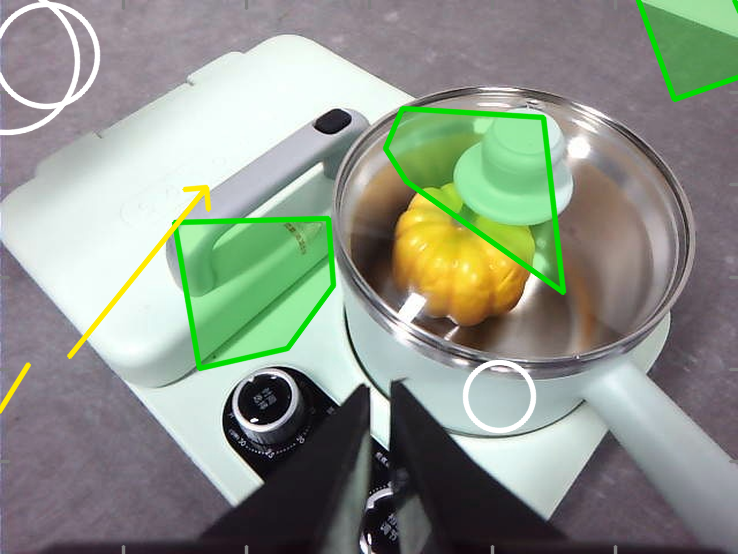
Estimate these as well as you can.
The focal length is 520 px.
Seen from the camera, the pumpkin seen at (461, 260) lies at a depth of 268 millimetres.
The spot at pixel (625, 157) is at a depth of 248 millimetres.
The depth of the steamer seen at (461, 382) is 212 millimetres.
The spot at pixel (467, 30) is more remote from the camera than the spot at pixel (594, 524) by 267 millimetres.
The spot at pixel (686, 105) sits 485 millimetres from the camera.
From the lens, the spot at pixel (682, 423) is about 203 millimetres away.
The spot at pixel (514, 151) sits 195 millimetres from the camera.
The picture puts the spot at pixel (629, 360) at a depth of 216 millimetres.
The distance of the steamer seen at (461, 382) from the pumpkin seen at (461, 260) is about 77 millimetres.
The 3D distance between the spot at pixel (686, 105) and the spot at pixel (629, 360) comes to 378 millimetres.
